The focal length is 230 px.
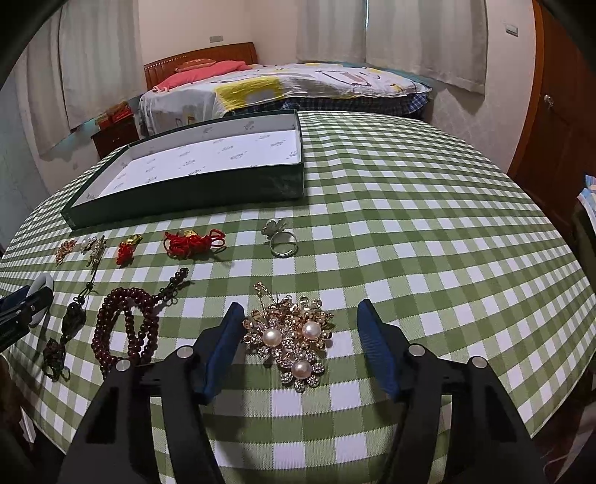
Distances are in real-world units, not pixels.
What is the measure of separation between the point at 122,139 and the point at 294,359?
2.395 metres

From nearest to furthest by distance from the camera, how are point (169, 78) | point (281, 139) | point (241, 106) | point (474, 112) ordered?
1. point (281, 139)
2. point (241, 106)
3. point (474, 112)
4. point (169, 78)

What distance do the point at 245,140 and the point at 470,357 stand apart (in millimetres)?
363

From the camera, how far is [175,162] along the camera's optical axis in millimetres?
284

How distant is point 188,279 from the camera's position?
0.143 m

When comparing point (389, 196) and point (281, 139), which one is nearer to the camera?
point (389, 196)

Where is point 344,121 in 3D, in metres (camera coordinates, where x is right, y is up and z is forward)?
(0.081, 0.243, 0.380)

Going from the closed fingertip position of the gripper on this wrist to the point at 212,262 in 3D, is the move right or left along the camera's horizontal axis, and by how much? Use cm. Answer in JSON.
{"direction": "left", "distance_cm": 6.4}

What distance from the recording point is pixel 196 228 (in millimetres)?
179

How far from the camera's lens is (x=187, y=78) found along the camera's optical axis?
1.428 m

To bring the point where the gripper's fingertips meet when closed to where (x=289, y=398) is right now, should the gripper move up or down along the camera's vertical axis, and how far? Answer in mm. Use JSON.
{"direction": "down", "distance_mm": 35}

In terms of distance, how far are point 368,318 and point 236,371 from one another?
7.1cm

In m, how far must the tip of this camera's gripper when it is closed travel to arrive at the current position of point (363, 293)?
0.038

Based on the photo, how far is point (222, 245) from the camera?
16.1 centimetres

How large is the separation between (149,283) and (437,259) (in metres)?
0.213

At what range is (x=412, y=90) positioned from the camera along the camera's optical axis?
102.1 cm

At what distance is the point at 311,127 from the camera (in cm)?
35.1

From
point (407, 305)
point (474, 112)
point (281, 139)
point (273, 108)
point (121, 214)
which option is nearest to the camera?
point (407, 305)

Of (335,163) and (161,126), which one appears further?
(161,126)

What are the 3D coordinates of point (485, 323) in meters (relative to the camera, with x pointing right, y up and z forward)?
(0.121, -0.049, 0.108)

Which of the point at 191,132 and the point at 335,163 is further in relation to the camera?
the point at 191,132

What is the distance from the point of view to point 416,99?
1053mm

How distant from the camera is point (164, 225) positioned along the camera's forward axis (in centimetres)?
18.5

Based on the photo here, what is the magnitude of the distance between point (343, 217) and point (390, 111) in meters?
1.177

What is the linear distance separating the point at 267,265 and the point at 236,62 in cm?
249.3

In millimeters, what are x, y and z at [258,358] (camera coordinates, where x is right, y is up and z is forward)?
(-22, -57, 108)

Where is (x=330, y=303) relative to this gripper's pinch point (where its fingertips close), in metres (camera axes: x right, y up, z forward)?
(0.016, 0.005, 0.001)
